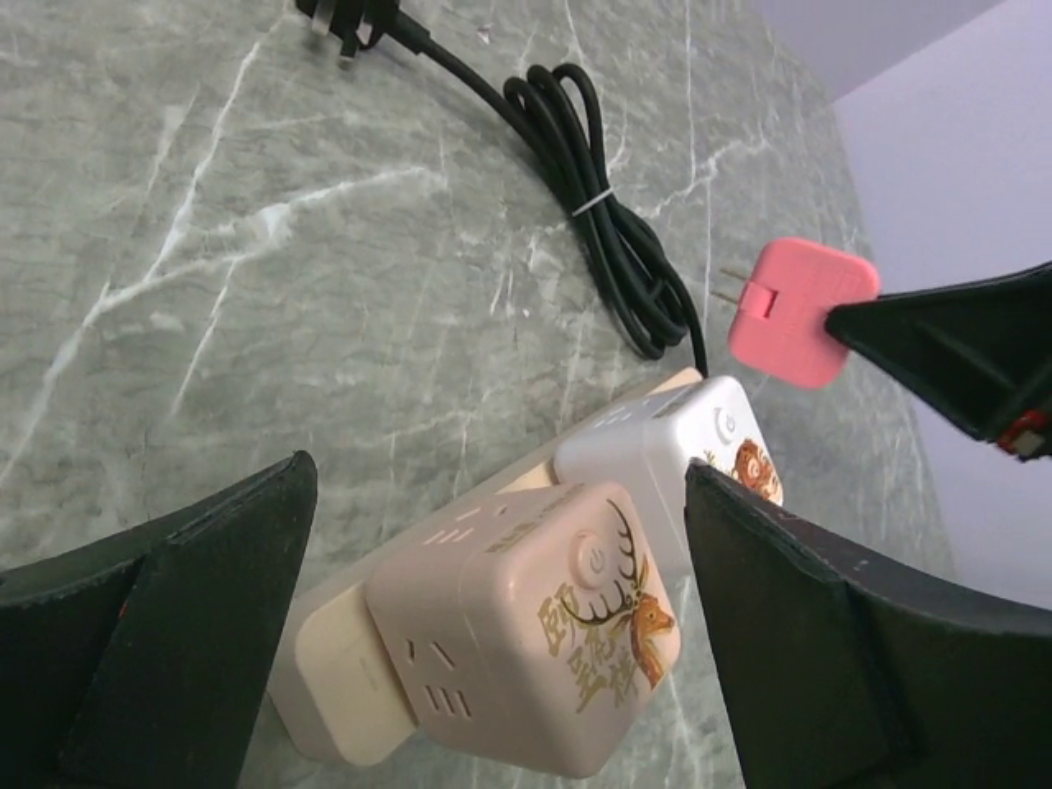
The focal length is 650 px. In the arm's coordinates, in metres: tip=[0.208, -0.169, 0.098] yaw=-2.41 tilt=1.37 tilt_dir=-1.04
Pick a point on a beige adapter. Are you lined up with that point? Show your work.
Beige adapter: pixel (526, 640)
Going straight down, the gripper lands at: (317, 530)
Offset right in the image: about 0.008 m
Offset up in the image: about -0.036 m
Image right, in the arm's axes = (cos(yaw), sin(yaw)) = (cos(-2.41), sin(-2.41)) = (-0.744, -0.668)
Image up, in the arm's axes = (-sin(yaw), cos(yaw)) = (0.668, -0.744)
Move = offset right * image right + offset up * image up = 0.008 * (-0.744, -0.668) + (-0.036) * (0.668, -0.744) = (-0.030, 0.021) m
New position = tip + move = (0.208, -0.169) + (-0.030, 0.021) = (0.178, -0.148) m
Distance to move = sqrt((-0.030)^2 + 0.021^2) = 0.037 m
Lined up (within 0.02 m)? 0.037 >= 0.02, so no
